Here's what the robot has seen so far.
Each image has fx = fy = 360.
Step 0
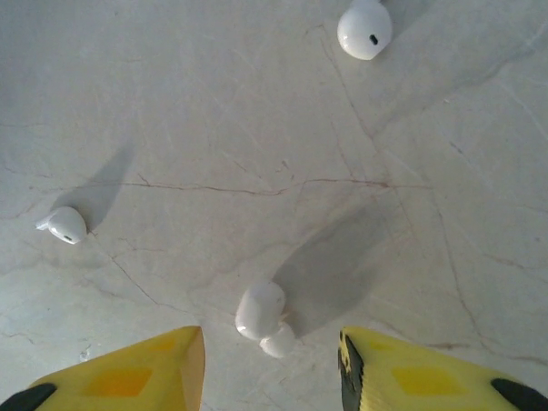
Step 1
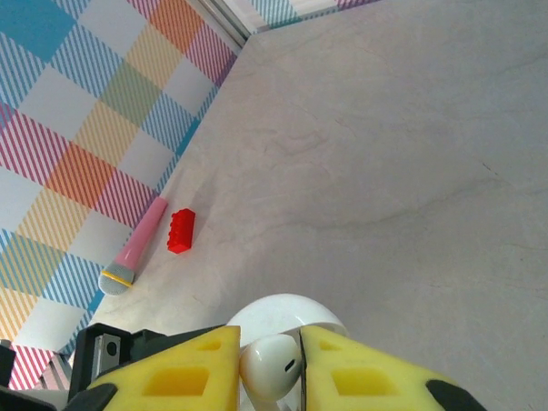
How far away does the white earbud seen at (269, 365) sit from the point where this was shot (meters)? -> 0.081
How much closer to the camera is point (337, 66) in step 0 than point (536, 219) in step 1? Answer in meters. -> 0.154
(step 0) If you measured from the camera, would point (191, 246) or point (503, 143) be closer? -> point (503, 143)
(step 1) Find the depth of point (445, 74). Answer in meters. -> 0.390
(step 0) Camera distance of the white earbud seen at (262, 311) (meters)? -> 0.128
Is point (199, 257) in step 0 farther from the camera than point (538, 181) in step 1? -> no
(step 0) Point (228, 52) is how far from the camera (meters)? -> 0.135
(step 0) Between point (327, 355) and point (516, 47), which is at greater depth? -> point (327, 355)
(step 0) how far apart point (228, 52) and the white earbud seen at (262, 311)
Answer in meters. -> 0.097
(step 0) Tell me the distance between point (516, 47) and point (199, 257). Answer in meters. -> 0.125
